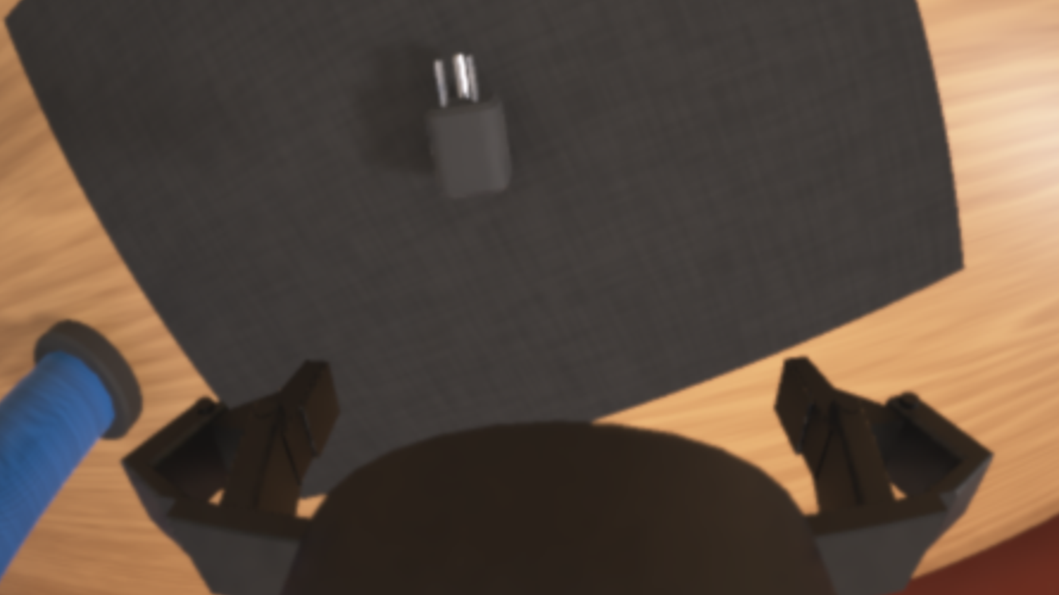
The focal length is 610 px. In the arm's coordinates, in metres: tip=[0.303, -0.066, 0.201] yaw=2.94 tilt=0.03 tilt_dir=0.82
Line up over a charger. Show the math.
Charger: pixel (467, 136)
Where the gripper would land: (559, 183)
Gap right in the picture ≈ -0.036 m
Gap up in the picture ≈ 0.029 m
Picture right, in the arm's axes = (cos(yaw), sin(yaw)) = (cos(2.94), sin(2.94)) = (-0.980, 0.200)
Picture up, in the arm's axes = (-sin(yaw), cos(yaw)) = (-0.200, -0.980)
Move = gap right · picture right + gap up · picture up = -0.036 · (-0.980, 0.200) + 0.029 · (-0.200, -0.980) = (0.029, -0.036) m
Goal = tip + move = (0.303, -0.066) + (0.029, -0.036) = (0.332, -0.102) m
Distance to move = √(0.029² + (-0.036)²) = 0.046 m
Lined up before the move (within 0.02 m)? 0.046 ≥ 0.02, so no
